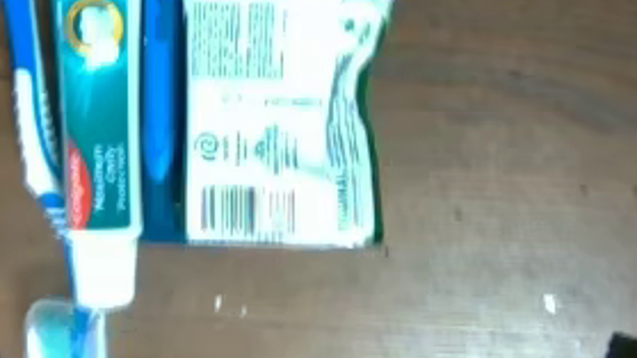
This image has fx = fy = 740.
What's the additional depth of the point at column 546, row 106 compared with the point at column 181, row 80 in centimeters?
About 3.2 cm.
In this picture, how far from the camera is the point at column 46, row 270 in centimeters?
About 23.1 cm.
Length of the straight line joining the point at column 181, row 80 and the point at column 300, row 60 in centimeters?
About 3.5 cm.
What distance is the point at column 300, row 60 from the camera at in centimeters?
About 18.7 cm.
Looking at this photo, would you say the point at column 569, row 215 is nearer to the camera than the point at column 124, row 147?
No.
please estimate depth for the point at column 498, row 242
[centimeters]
About 24.2 cm.
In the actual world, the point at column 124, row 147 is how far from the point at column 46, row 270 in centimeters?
About 6.1 cm.
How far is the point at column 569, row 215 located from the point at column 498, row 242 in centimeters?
About 2.4 cm.
